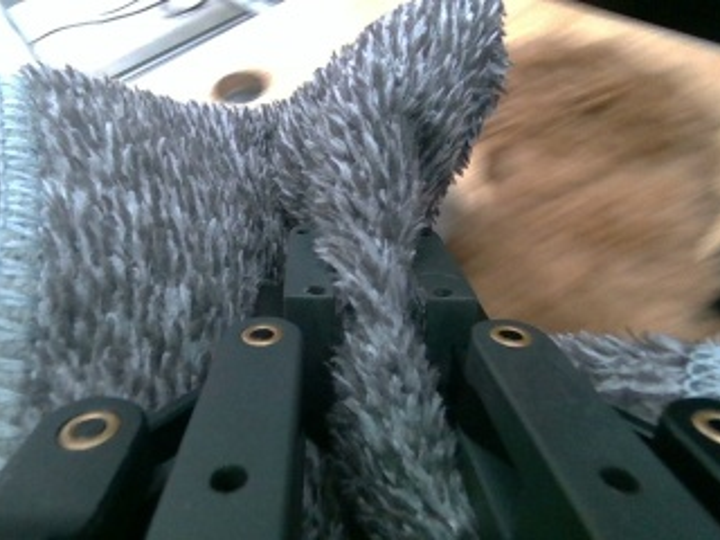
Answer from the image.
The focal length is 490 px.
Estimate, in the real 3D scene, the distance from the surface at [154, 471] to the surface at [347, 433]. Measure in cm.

3.0 centimetres

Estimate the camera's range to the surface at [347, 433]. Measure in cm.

7.9 centimetres

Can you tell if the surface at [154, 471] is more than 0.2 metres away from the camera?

No

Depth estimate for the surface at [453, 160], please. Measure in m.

0.123 metres

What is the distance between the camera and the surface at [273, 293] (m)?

0.098 metres

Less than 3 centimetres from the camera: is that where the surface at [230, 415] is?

No

